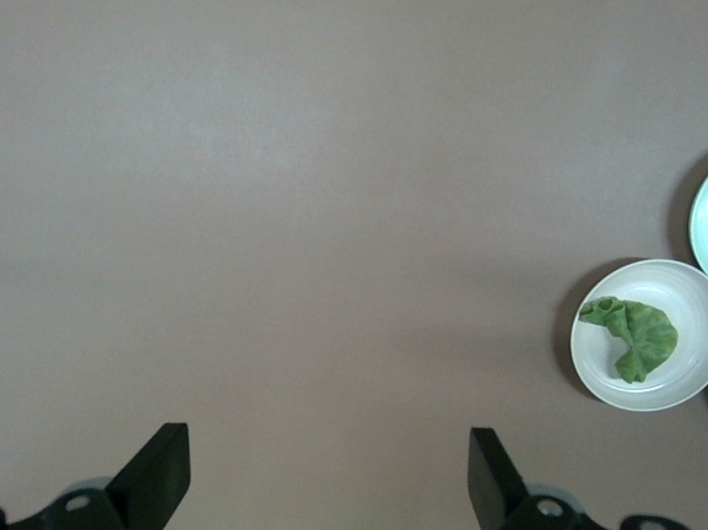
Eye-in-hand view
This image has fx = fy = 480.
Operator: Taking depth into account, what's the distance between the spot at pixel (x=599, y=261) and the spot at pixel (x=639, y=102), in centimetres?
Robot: About 19.8 centimetres, straight-line.
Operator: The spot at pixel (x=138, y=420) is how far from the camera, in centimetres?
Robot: About 66.0 centimetres from the camera.
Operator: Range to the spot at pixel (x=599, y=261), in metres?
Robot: It's 0.600 metres away.
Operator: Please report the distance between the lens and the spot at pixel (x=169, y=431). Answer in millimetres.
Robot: Looks like 142 millimetres.
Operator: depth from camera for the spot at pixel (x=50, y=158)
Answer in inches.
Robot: I'd estimate 24.0 inches.
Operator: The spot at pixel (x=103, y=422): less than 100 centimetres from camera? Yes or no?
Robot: Yes
